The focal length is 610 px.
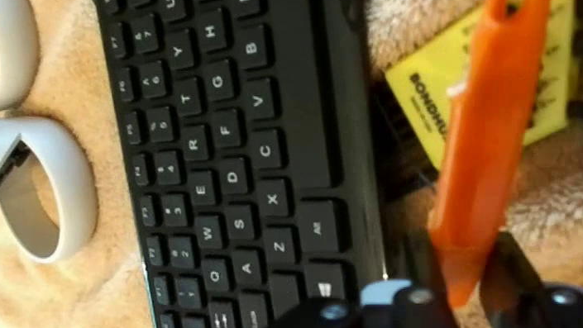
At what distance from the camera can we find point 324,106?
0.209m

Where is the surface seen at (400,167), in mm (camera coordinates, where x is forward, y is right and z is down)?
(224, 41, 1)

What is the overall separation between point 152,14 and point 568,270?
18.9 cm

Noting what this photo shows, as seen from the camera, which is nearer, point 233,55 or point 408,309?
point 408,309

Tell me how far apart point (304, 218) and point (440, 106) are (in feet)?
0.207

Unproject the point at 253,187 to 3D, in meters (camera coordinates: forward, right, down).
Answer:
(0.239, -0.014, 0.009)

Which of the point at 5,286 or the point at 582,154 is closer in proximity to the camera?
the point at 582,154

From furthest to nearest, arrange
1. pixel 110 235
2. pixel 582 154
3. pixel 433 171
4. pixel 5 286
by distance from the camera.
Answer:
pixel 5 286, pixel 110 235, pixel 433 171, pixel 582 154

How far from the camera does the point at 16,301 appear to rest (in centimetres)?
50.6

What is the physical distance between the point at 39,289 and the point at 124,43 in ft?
0.911

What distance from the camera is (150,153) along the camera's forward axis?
278 millimetres

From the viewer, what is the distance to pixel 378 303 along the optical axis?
131 millimetres

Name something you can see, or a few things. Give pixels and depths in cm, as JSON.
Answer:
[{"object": "yellow hex key holder", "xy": [422, 98], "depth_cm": 20.4}, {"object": "orange handle", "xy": [498, 89], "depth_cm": 12.5}]

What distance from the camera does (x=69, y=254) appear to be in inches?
15.61

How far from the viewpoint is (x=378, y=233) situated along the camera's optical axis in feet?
0.677

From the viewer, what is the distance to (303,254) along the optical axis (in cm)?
22.8

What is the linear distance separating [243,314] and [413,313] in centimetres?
14.3

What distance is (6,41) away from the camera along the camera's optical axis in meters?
0.377
